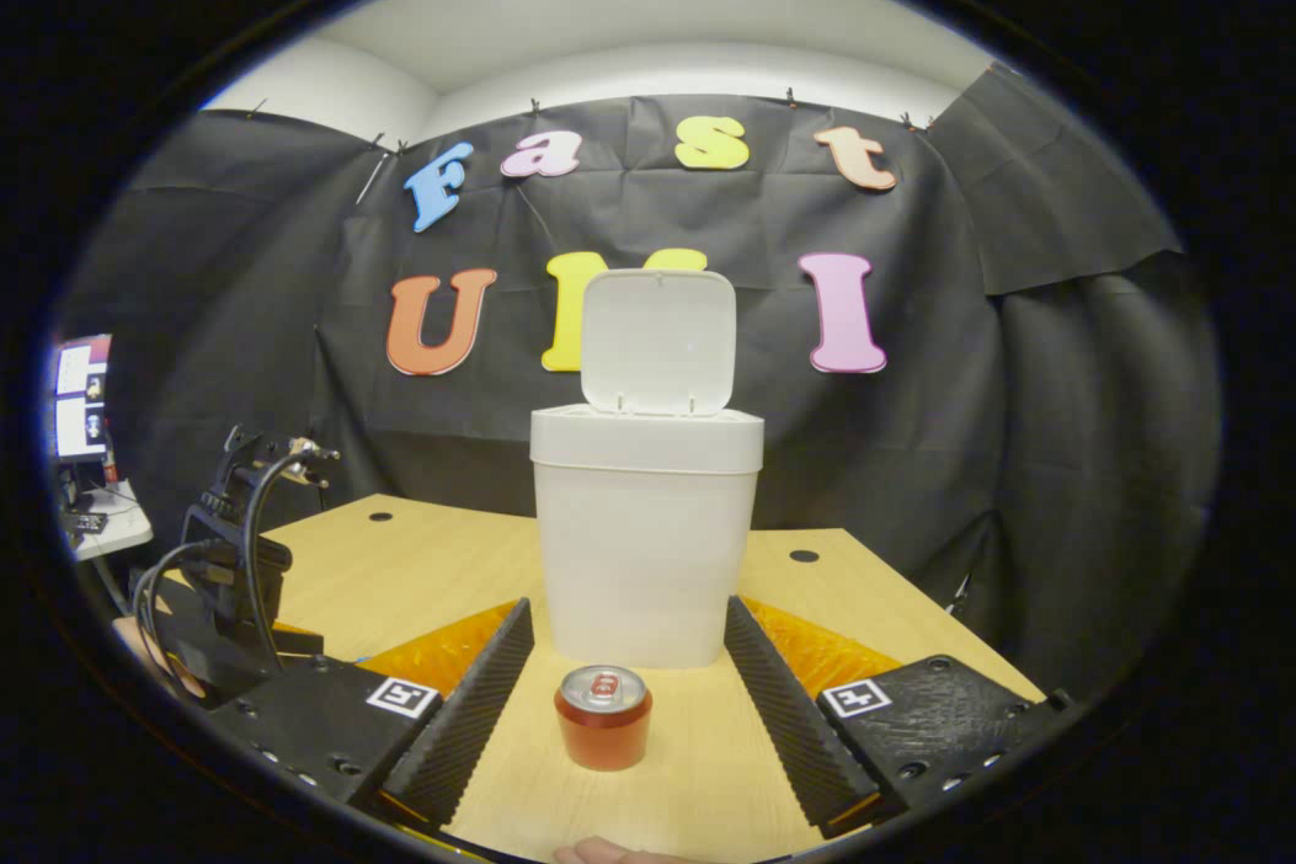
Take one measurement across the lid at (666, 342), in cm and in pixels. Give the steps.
Real size ≈ 19.2 cm
Edge pixels: (581, 342), (735, 342)
Size in pixels = 735 - 581 = 154 px
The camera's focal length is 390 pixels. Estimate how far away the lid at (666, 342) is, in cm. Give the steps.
Depth = focal length * real size / size in pixels = 390 * 19.2 / 154 = 48.6 cm
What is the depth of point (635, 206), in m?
0.785
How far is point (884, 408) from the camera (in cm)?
69.9
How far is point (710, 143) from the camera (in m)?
0.739
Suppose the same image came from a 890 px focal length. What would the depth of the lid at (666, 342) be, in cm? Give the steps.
Depth = focal length * real size / size in pixels = 890 * 19.2 / 154 = 111.0 cm
